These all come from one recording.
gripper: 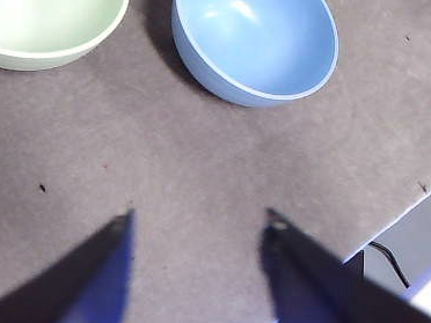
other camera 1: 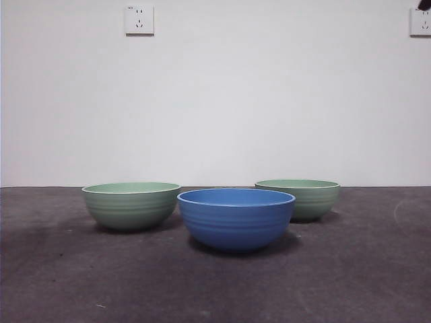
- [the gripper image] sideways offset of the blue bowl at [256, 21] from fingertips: Right 48mm
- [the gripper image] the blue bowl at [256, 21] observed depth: 450mm
